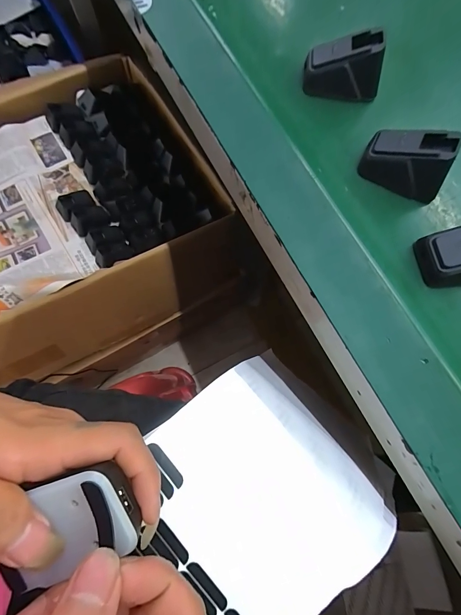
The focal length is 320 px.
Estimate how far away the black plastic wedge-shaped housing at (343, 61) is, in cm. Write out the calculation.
Endpoints: (304, 64), (382, 64)
Physical span ≈ 7.0 cm
Apparent span = 382 - 304 = 78 px
Depth = focal length × physical span / apparent span = 320 × 7.0 / 78 = 28.7 cm
